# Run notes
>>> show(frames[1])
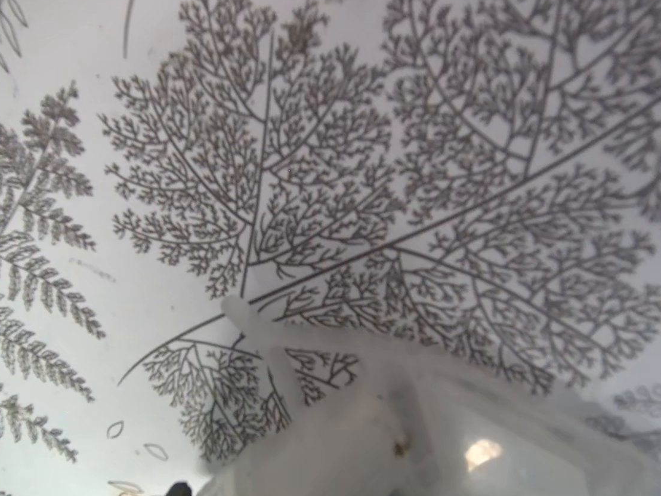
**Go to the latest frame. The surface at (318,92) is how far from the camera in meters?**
0.079 m

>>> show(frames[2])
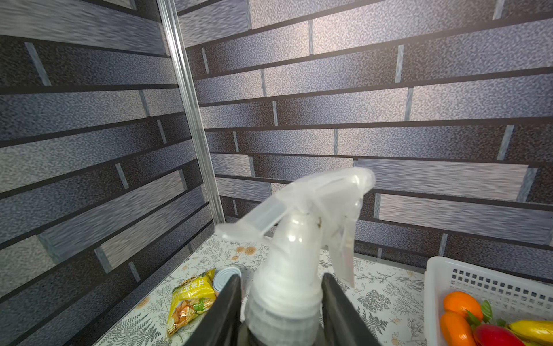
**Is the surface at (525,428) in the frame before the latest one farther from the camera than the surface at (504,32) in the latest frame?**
No

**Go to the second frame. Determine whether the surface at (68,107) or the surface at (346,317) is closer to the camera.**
The surface at (346,317)

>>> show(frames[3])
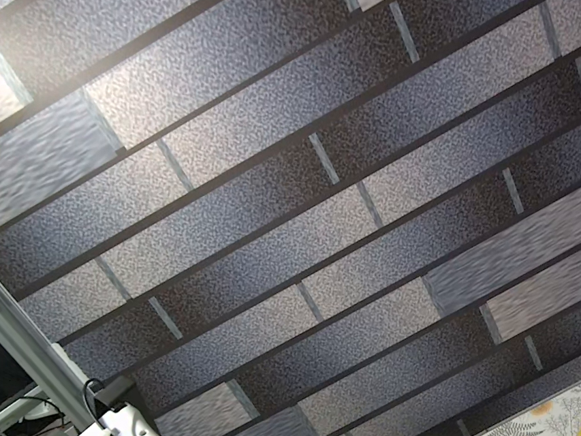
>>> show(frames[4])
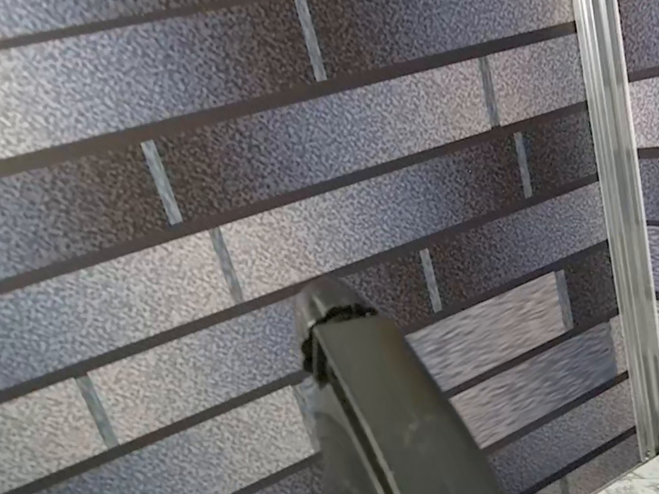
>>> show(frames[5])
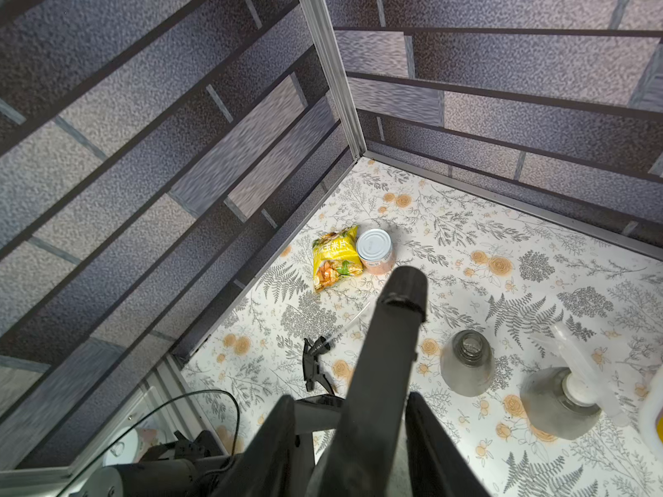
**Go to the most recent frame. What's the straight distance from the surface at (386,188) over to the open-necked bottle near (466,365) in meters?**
0.472 m

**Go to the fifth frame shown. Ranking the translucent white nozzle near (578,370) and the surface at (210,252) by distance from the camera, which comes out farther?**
The surface at (210,252)

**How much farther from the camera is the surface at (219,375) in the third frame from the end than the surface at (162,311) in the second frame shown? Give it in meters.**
0.250 m

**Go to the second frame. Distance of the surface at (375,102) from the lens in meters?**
0.487 m

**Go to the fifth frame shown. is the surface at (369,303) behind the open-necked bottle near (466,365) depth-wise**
Yes

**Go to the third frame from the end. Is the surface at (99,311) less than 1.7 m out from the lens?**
Yes

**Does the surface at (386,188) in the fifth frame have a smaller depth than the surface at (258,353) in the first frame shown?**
No

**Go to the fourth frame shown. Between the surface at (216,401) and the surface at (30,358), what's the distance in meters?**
0.161 m

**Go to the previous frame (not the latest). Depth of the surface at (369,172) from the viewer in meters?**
0.654 m

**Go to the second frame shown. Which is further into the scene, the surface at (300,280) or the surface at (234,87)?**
The surface at (234,87)

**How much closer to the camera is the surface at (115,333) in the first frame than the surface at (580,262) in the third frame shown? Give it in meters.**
0.569 m

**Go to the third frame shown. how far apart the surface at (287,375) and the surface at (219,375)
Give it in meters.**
0.107 m

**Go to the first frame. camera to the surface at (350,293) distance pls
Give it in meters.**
0.086 m

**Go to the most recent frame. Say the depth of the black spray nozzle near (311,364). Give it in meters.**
0.537 m

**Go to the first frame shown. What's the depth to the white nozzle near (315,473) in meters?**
0.074 m

